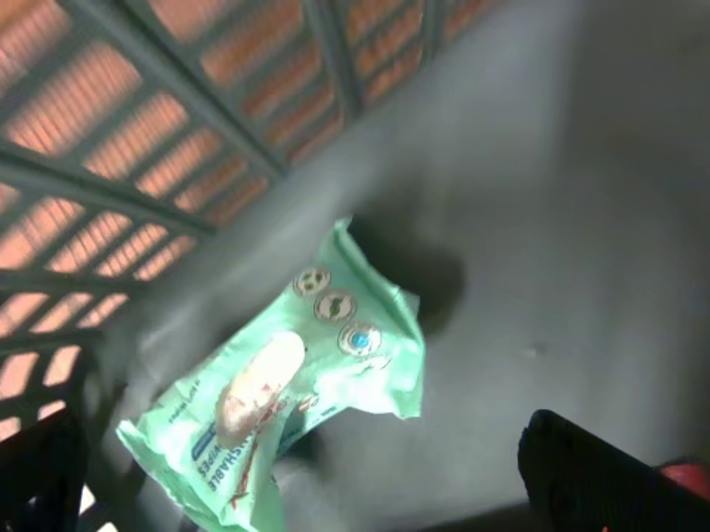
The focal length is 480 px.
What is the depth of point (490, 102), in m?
0.193
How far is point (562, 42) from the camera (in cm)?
18.8
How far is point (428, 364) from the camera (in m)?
0.197
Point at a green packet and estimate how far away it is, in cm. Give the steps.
Position in the image: (323, 356)
Endpoints: (178, 503), (406, 293)
Size in pixels = √((406 - 178)² + (503 - 293)²) = 310 px
Actual size ≈ 11.6 cm
Distance = focal length × actual size / size in pixels = 480 × 11.6 / 310 = 18.0 cm
